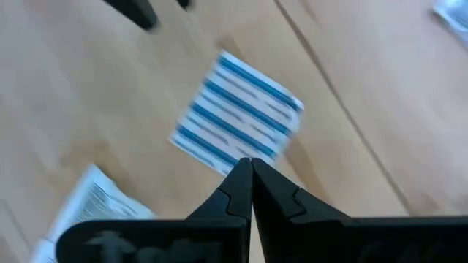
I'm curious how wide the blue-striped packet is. Approximately 6.1 centimeters.
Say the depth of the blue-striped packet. Approximately 14.2 centimeters.
